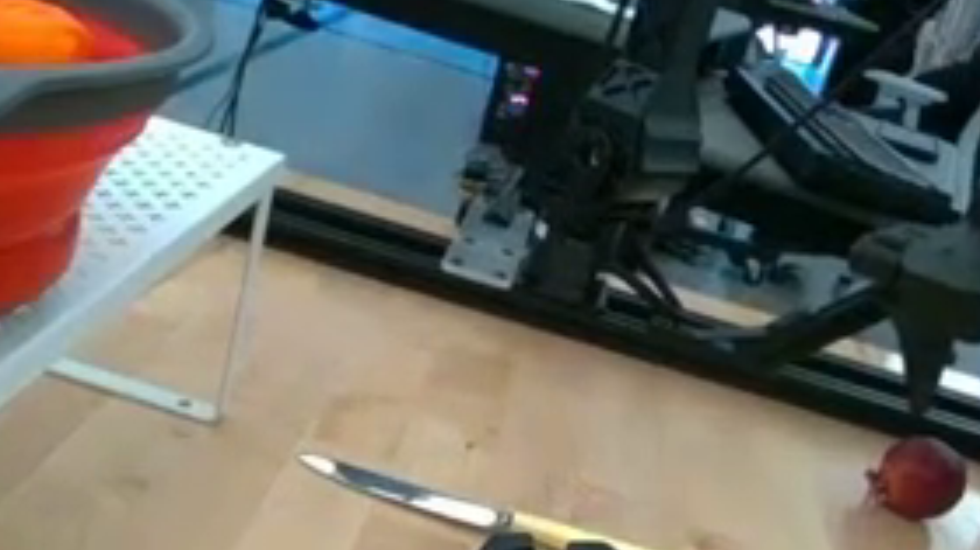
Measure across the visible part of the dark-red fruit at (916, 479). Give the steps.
Real size: about 5.1 cm
Opposite edges: (869, 479), (964, 479)
Size in pixels = 964 - 869 = 95 px
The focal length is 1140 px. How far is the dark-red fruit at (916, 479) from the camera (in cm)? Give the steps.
Depth = focal length * real size / size in pixels = 1140 * 5.1 / 95 = 61.2 cm
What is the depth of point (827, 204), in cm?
108.0
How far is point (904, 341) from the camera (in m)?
0.63
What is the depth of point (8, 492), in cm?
46.9
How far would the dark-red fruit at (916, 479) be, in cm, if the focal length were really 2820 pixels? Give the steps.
Depth = focal length * real size / size in pixels = 2820 * 5.1 / 95 = 151.4 cm
